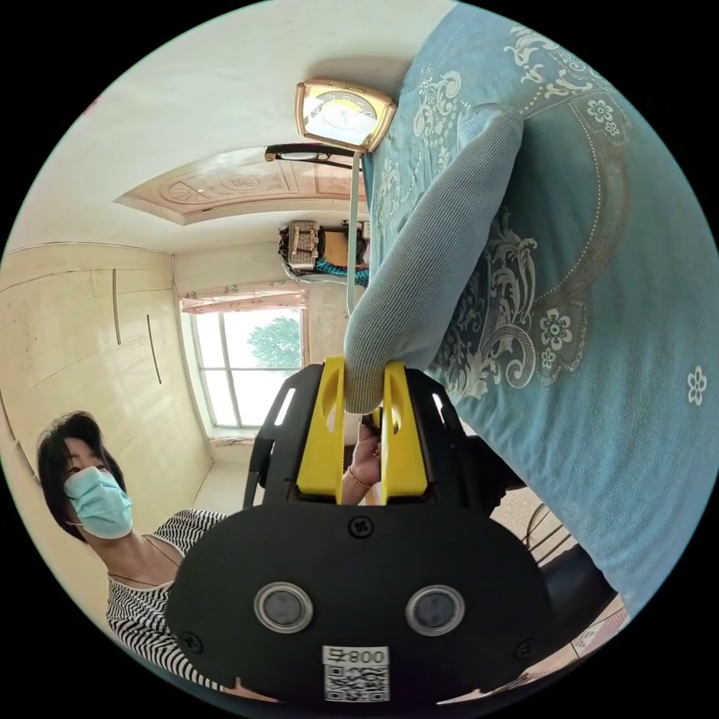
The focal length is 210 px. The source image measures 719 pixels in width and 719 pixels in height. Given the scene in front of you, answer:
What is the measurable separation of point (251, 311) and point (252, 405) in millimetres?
2066

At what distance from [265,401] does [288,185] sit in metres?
3.80

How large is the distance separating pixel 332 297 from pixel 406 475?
3486 millimetres

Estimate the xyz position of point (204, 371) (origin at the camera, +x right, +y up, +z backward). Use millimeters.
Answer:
(-3279, -123, -3635)

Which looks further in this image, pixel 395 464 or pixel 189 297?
pixel 189 297

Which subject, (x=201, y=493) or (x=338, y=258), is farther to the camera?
(x=201, y=493)

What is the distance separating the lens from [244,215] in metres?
1.74

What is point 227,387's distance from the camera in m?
3.87

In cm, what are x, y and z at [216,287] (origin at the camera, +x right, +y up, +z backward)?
(-245.8, 130.7, -287.2)

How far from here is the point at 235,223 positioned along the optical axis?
1.90 metres

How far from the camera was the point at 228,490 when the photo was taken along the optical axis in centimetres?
331.1

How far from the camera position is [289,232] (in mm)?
2162

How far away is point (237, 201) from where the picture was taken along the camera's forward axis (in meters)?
1.55

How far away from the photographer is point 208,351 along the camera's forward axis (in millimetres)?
3525

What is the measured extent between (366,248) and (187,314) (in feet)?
11.57

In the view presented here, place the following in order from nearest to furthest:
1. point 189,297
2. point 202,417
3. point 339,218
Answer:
point 339,218, point 189,297, point 202,417

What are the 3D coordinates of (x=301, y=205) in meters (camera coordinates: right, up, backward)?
(-0.642, 1.681, -1.779)

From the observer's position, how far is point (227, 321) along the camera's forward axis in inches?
132.15

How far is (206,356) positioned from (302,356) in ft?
6.93

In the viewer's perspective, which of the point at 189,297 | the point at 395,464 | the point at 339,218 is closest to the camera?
the point at 395,464

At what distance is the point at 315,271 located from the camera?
258.7cm

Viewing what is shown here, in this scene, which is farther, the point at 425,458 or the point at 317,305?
the point at 317,305

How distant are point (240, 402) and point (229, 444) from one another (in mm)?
1010
